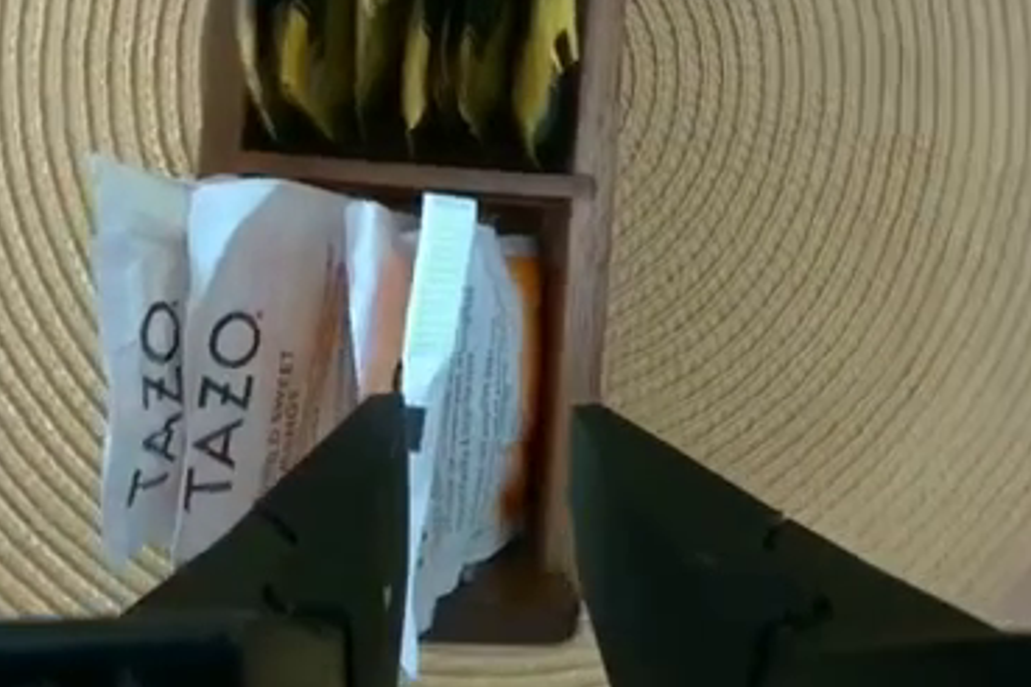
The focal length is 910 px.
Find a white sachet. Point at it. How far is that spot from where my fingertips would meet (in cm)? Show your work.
Where the fingertips would meet: pixel (502, 441), depth: about 11.0 cm
White sachet: pixel (141, 199), depth: about 14.5 cm
Forward = object depth - fingertip depth = 14.5 - 11.0 = 3.5 cm
Right of the fingertips: about -5.5 cm
Down from the fingertips: about -3.2 cm
Total distance = sqrt(forward^2 + right^2 + down^2) = sqrt(3.5^2 + (-5.5)^2 + (-3.2)^2) = 7.3 cm
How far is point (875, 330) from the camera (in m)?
0.23
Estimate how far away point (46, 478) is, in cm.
21.4
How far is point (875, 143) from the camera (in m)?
0.23
